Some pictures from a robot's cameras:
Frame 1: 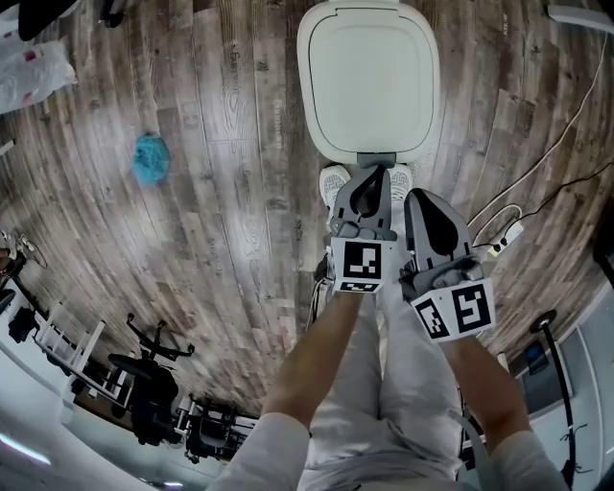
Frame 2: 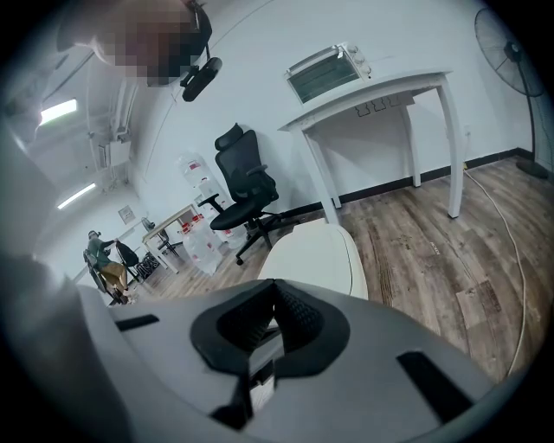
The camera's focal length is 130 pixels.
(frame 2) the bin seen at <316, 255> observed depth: 276 millimetres
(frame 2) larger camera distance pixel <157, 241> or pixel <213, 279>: Pixel <157, 241>
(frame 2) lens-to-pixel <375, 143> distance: 807 millimetres
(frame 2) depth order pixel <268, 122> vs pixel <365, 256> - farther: Pixel <268, 122>
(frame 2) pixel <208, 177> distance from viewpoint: 1559 millimetres
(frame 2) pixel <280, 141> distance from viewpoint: 1092 millimetres
